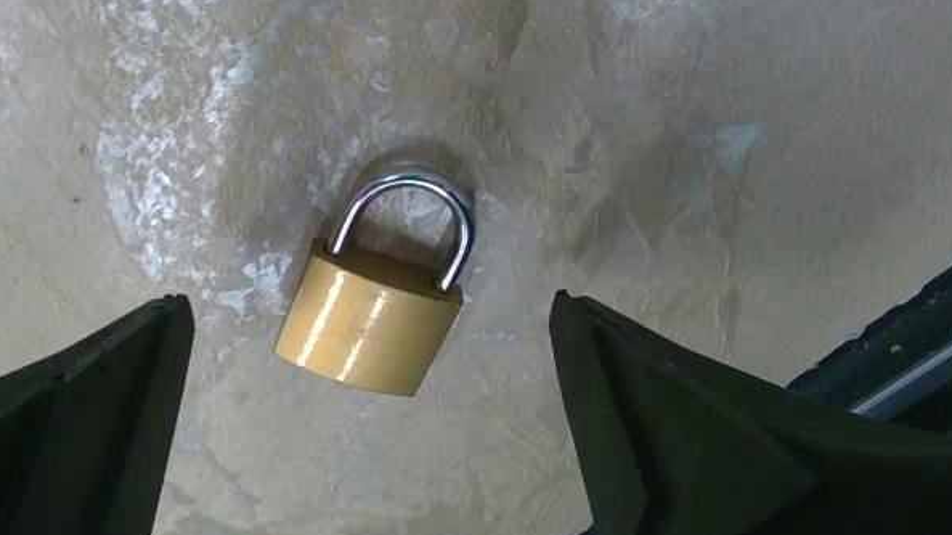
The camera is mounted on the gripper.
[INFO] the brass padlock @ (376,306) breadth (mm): 36
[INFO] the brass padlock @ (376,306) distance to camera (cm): 16
